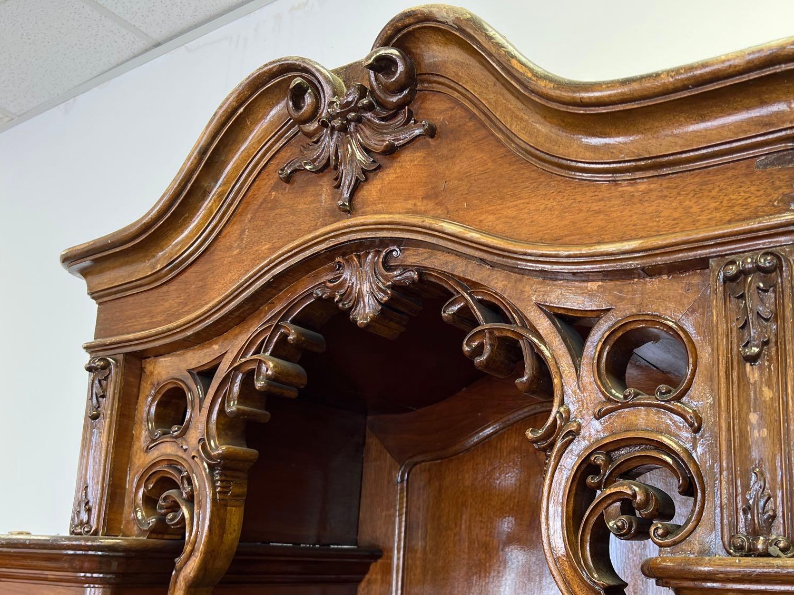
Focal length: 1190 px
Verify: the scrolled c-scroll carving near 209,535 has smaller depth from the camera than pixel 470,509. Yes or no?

yes

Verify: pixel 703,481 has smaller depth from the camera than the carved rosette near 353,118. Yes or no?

yes

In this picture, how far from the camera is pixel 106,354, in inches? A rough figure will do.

Somewhere near 64 inches.

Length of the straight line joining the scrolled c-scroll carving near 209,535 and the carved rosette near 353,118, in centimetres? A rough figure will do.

Just about 54 centimetres.

